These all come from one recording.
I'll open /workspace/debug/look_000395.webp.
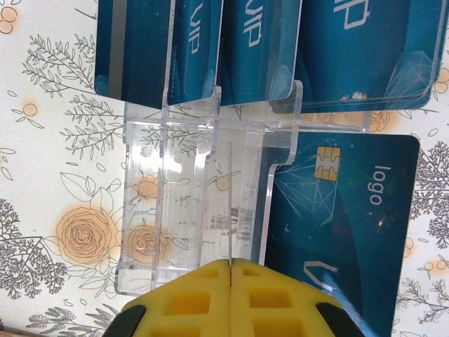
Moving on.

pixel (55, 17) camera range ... 16.9 centimetres
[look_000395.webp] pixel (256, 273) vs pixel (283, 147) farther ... Pixel (283, 147)
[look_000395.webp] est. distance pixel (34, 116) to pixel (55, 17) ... 6.3 centimetres
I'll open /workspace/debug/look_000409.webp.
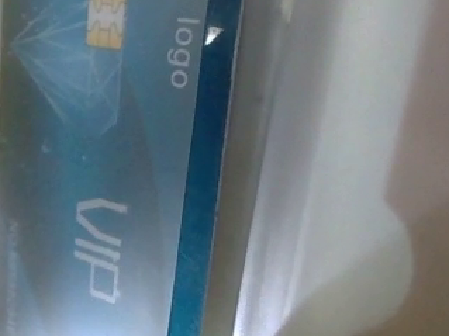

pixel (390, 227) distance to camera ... 8.5 centimetres
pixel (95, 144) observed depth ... 10.3 centimetres
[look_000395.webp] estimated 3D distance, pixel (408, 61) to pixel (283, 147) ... 4.6 centimetres
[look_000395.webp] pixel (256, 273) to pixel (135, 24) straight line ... 12.8 centimetres
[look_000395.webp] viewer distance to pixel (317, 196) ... 9.4 centimetres
